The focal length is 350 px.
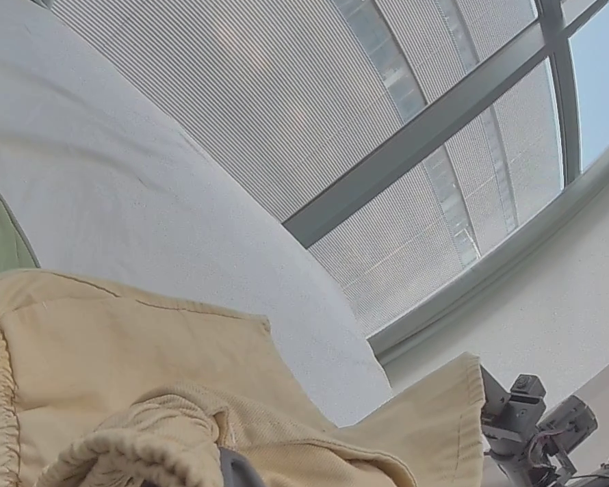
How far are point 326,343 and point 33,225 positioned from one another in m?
0.721

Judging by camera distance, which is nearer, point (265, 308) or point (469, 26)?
point (265, 308)

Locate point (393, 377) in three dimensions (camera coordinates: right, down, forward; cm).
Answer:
(57.9, 80.9, 215.3)

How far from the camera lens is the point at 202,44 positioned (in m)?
1.030

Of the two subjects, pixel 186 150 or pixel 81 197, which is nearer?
pixel 81 197

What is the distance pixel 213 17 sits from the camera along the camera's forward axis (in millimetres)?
993

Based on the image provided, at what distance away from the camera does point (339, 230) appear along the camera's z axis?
5.405 ft

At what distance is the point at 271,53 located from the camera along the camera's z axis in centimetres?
114.2

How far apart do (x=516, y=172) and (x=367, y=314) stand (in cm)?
115.4

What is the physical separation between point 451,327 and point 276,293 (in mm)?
1746

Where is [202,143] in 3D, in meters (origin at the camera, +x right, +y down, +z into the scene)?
(-0.356, -0.372, 1.240)

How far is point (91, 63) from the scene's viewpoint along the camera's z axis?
0.667 meters

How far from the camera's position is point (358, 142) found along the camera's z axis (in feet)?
4.977

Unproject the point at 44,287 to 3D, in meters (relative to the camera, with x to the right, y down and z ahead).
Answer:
(-0.147, 0.024, 0.165)

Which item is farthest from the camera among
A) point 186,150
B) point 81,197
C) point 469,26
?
point 469,26

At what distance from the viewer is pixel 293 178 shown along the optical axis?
1500 mm

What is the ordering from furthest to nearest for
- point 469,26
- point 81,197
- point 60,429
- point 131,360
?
1. point 469,26
2. point 81,197
3. point 131,360
4. point 60,429

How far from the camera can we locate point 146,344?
247mm

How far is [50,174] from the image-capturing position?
0.968ft

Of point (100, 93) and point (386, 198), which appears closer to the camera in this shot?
point (100, 93)

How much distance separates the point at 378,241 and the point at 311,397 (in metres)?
1.308

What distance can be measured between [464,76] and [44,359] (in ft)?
5.892

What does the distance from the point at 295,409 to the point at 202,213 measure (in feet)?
1.289
